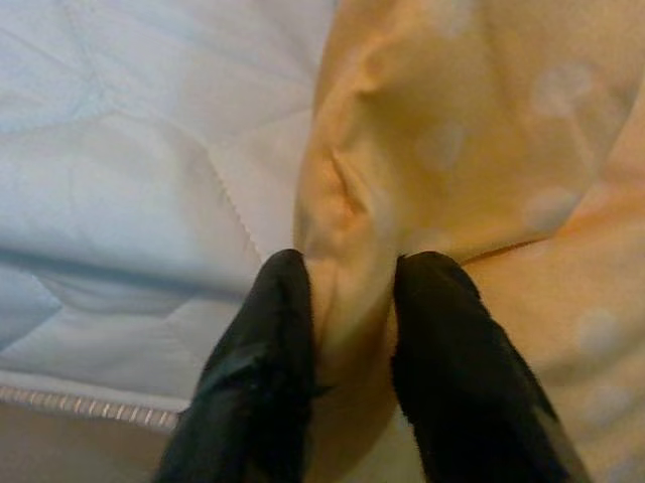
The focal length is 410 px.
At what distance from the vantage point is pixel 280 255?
0.085 metres

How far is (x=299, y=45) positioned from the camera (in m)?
0.171

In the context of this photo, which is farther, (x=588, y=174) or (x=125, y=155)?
(x=125, y=155)

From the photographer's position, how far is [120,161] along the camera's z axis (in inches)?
5.65

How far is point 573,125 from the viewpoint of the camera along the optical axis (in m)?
0.094

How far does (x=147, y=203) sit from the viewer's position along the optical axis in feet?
0.460

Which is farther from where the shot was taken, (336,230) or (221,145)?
(221,145)

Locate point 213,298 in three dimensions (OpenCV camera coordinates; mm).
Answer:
(-39, 22, 144)

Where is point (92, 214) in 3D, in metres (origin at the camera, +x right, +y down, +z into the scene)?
(-0.077, -0.007, 0.136)

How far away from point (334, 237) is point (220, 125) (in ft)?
0.318

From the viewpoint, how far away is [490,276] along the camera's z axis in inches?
3.90

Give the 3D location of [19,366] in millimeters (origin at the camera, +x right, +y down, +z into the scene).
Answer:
(-117, 50, 156)

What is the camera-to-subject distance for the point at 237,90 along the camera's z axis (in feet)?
0.529

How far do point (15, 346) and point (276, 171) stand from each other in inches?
4.59

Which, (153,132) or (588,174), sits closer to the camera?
(588,174)

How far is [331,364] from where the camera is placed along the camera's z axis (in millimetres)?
77

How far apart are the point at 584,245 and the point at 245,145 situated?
0.113 metres

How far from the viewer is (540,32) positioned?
0.282 feet

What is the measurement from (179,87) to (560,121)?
13.1 cm

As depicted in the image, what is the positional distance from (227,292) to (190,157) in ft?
0.167
